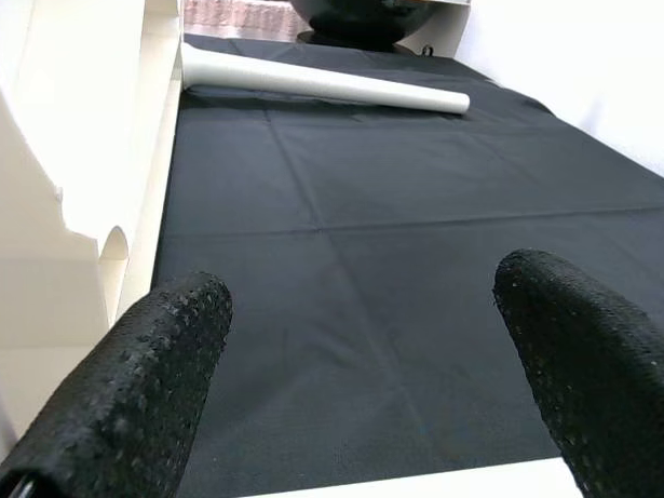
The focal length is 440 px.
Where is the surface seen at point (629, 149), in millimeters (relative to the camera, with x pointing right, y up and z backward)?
(406, 135, -596)

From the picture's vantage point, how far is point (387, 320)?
0.26 metres

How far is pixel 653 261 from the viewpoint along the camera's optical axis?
0.37 meters

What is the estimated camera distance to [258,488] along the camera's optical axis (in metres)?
0.18

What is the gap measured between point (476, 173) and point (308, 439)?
0.36m

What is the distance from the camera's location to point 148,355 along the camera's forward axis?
2.52 inches

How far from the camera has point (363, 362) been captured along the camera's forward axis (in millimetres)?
235

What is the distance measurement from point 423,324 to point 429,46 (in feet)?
2.93

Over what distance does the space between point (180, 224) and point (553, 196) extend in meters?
0.36

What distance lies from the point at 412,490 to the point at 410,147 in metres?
0.38

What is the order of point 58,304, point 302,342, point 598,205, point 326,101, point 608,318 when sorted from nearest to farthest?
point 608,318 < point 58,304 < point 302,342 < point 598,205 < point 326,101

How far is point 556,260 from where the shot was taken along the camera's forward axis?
88 millimetres

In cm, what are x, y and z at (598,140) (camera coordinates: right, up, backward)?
(38.0, 15.4, -62.4)

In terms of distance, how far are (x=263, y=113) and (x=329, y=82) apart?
0.10 meters

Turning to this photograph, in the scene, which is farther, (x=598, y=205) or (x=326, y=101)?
(x=326, y=101)

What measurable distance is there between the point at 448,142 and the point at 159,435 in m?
0.52

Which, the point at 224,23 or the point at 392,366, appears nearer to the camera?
the point at 392,366

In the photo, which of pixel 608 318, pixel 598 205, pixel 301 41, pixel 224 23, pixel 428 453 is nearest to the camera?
pixel 608 318

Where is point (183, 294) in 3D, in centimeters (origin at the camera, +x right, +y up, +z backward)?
(-2.7, -0.8, -8.0)

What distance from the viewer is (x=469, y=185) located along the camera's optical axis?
44.0 centimetres

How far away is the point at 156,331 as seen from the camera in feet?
0.23

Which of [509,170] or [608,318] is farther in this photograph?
[509,170]

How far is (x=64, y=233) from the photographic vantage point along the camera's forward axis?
117 mm
